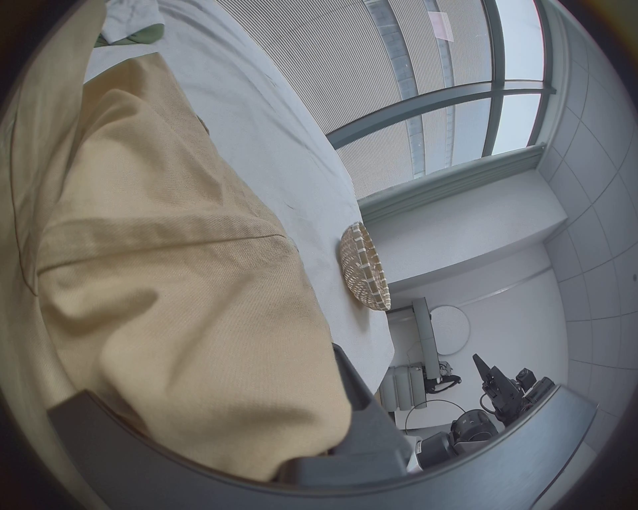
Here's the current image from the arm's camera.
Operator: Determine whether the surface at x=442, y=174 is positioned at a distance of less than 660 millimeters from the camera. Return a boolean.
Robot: False
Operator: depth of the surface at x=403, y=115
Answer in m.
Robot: About 0.938 meters
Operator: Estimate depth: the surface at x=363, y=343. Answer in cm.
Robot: About 42.0 centimeters
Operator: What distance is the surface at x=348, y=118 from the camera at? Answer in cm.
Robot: About 107.1 centimeters
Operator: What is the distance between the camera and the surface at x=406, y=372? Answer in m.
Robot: About 1.605 meters
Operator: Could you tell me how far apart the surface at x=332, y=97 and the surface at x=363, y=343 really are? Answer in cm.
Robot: About 140.4 centimeters
